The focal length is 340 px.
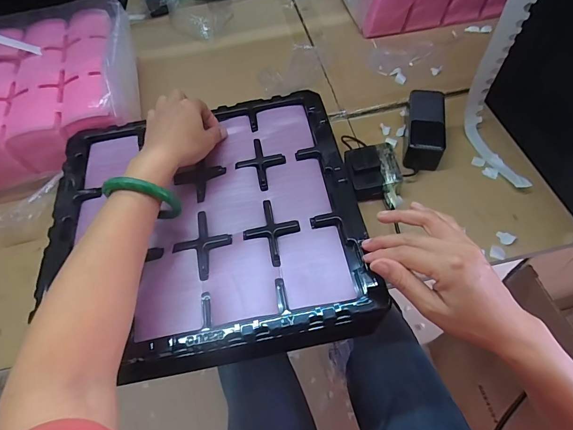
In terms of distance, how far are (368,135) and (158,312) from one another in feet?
1.433

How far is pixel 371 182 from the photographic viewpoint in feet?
1.669

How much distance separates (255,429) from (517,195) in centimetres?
54.0

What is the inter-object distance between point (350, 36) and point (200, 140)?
1.541 feet

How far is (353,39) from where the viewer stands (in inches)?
27.67

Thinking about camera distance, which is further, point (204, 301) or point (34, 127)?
point (34, 127)

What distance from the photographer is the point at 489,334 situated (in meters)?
0.282

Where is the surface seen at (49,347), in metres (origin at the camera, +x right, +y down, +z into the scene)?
(-0.168, 0.094, 0.244)

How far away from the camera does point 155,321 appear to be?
0.355 m

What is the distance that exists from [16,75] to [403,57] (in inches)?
26.81

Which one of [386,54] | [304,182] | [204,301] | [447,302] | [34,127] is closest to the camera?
[447,302]

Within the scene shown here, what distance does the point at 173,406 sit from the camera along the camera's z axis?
3.293 feet

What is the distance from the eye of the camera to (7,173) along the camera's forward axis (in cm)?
53.4

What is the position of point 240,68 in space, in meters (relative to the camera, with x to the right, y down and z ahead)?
(-0.095, -0.305, 0.716)

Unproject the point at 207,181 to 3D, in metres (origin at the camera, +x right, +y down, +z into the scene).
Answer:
(-0.103, -0.043, 0.448)

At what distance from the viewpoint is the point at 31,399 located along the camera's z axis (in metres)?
0.229

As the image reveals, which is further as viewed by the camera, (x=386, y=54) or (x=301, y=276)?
(x=386, y=54)

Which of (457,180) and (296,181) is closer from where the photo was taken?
(296,181)

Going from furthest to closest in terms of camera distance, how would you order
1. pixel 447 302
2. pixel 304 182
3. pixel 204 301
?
pixel 304 182, pixel 204 301, pixel 447 302

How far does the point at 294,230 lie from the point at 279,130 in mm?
166

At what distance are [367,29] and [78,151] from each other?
574 mm

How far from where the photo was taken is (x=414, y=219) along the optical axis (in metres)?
0.342

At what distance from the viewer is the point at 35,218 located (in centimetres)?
51.4
